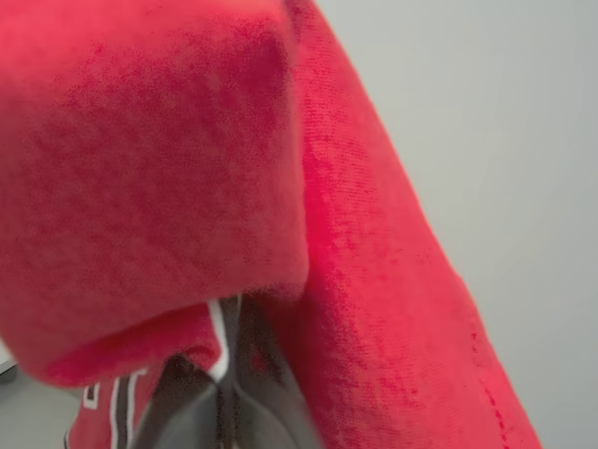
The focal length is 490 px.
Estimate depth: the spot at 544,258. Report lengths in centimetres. Roughly 57.5 cm
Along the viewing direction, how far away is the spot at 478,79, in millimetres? Roughly 558 mm
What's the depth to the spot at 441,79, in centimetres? Roughly 57.0 cm
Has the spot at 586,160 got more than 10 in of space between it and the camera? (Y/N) Y
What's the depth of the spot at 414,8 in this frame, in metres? Roughly 0.560 m
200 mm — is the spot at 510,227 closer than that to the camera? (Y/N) N
